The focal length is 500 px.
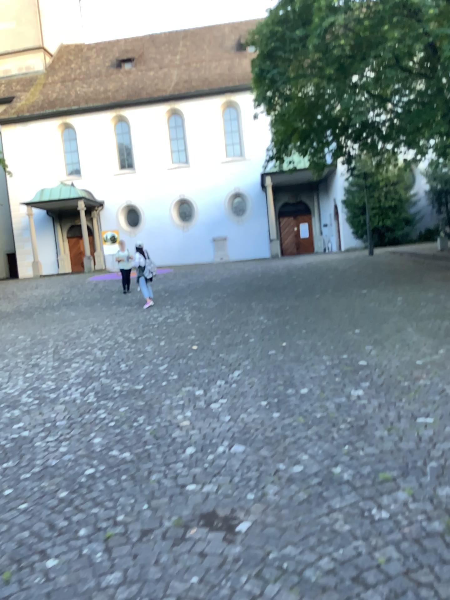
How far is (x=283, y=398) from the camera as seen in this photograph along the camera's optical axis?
4.48 meters

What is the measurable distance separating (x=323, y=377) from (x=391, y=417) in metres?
1.20

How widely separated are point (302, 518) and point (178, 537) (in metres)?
0.65

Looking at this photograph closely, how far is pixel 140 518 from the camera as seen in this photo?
9.02 feet

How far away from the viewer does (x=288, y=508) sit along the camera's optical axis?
8.84 ft

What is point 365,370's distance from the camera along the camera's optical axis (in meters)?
4.99

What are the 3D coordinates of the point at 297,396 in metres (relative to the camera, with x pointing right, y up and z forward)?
(0.67, -0.93, 4.50)

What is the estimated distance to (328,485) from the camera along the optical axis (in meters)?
2.90

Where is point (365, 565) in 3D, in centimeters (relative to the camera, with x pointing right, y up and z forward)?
(61, -117, 214)

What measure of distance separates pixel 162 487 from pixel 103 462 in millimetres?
672

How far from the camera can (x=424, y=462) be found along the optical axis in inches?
120

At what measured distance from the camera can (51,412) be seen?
470 centimetres

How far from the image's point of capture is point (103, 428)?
4199 mm

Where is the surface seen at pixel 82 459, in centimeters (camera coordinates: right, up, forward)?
(-104, -122, 364)

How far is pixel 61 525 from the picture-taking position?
108 inches
